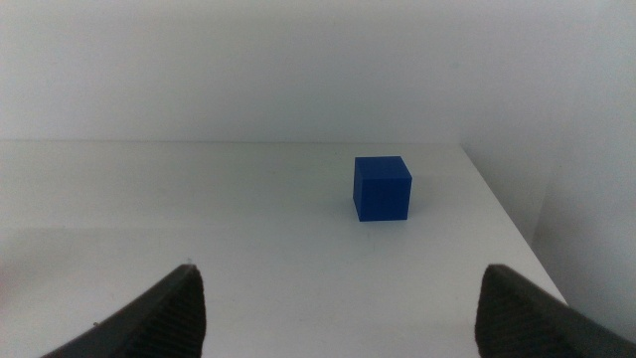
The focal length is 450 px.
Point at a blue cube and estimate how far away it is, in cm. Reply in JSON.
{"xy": [383, 178], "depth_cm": 44.8}
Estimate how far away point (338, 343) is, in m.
0.33
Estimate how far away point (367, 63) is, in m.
0.60
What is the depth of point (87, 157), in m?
0.59
